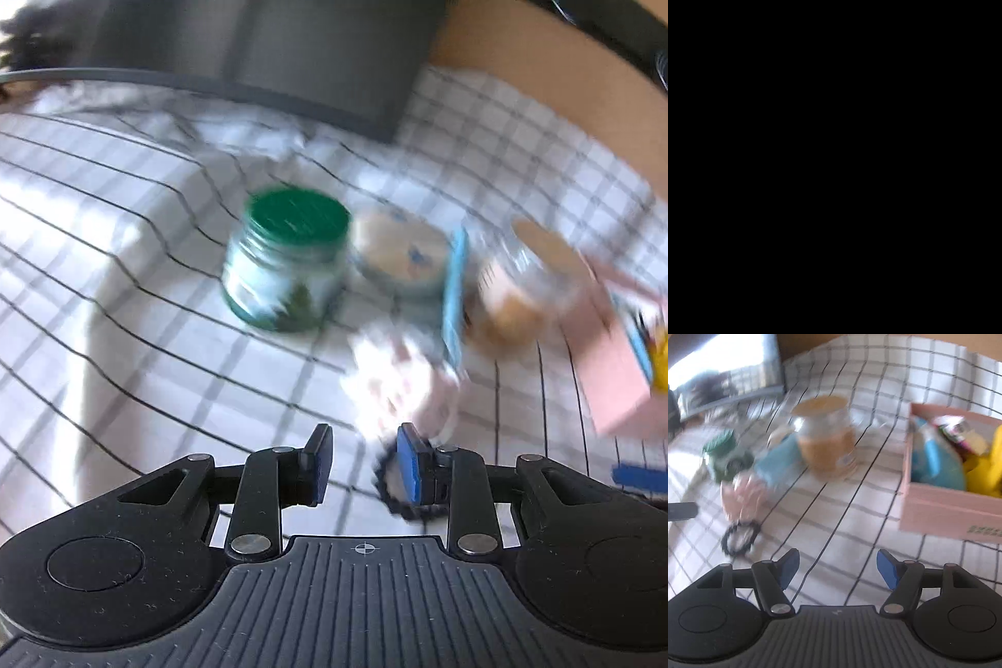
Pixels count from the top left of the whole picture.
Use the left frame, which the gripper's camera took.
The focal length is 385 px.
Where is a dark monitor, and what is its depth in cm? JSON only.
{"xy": [311, 67], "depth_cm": 28.8}
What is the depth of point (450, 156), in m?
0.404
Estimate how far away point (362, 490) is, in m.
0.216
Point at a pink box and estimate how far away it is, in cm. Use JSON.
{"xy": [619, 370], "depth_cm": 28.8}
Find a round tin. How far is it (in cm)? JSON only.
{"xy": [398, 252], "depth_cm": 31.1}
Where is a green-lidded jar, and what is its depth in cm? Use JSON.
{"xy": [285, 262], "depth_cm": 21.0}
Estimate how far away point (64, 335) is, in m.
0.204
